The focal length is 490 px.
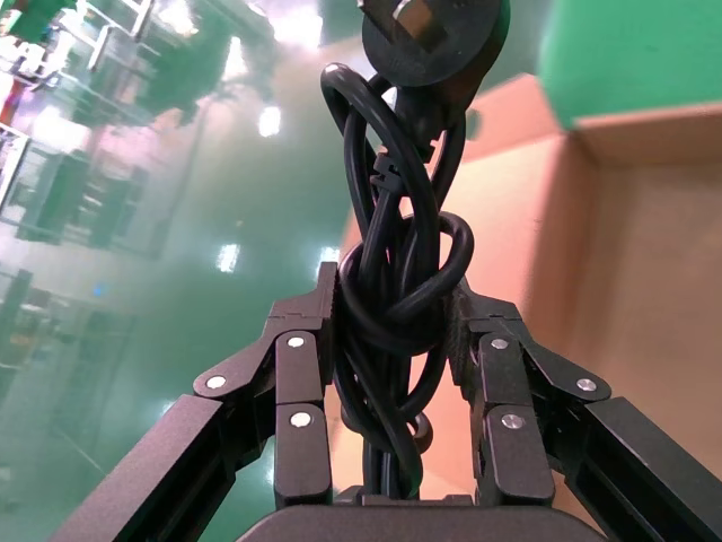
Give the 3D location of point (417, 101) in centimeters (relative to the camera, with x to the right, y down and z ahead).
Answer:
(1.5, -4.5, 13.1)

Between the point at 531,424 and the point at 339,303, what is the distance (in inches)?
2.75

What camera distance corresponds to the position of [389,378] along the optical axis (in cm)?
15.1

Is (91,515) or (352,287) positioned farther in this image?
(352,287)

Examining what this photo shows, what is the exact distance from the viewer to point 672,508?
79 mm

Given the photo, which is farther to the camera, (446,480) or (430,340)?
(446,480)

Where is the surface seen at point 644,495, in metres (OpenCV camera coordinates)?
(0.050, 0.040, 0.086)

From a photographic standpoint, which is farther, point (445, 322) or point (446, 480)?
point (446, 480)

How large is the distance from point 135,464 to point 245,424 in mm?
27

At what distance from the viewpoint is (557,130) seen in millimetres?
325

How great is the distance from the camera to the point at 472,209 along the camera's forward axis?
0.369 m

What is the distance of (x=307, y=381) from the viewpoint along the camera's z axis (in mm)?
102

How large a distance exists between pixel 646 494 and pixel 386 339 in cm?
7.3

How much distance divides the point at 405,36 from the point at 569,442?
4.12 inches

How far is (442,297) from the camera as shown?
5.48 inches

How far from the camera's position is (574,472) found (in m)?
0.105

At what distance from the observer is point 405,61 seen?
0.418ft
